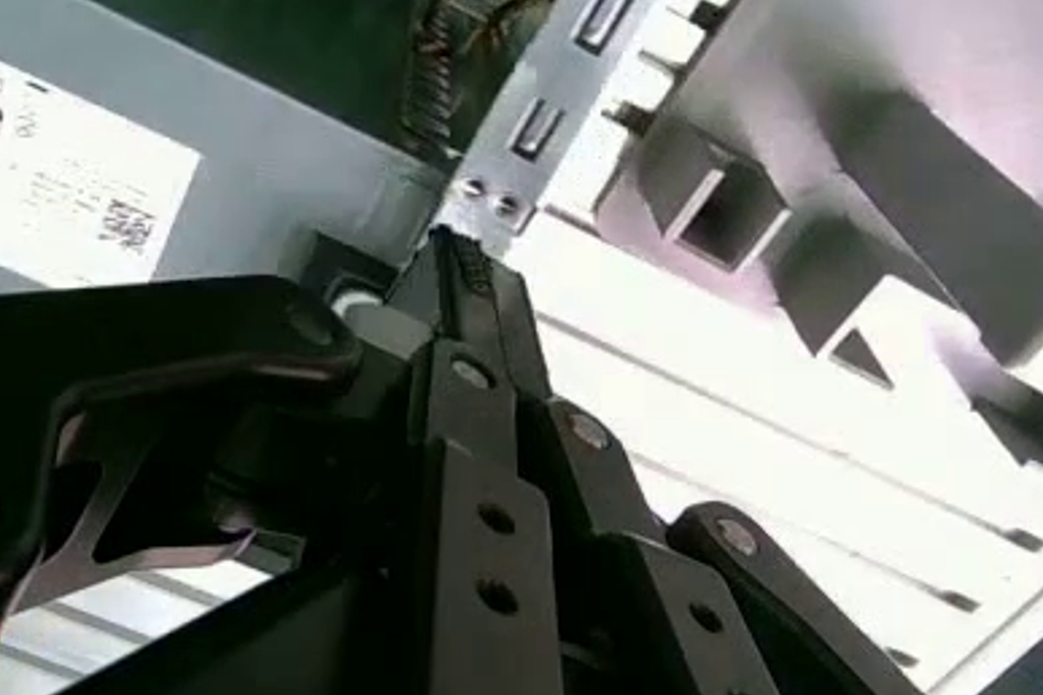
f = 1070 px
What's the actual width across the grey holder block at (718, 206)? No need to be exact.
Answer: 0.03 metres
